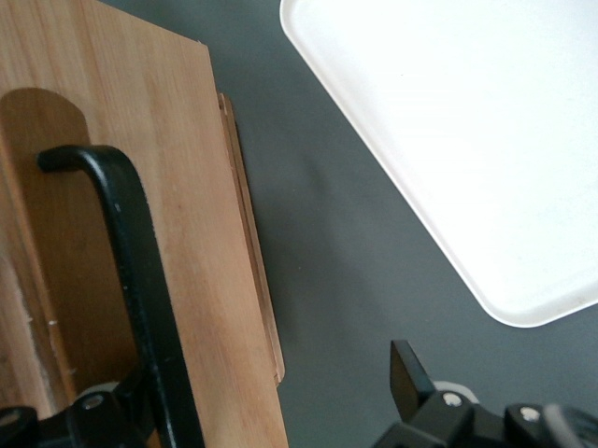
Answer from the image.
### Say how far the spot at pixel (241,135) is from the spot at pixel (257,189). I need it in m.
0.064 metres.

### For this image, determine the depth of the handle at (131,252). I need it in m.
0.107 metres.

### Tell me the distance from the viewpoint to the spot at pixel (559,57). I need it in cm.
27.2 centimetres.

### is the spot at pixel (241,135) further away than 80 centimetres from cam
Nope.

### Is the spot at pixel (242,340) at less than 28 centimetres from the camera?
Yep.

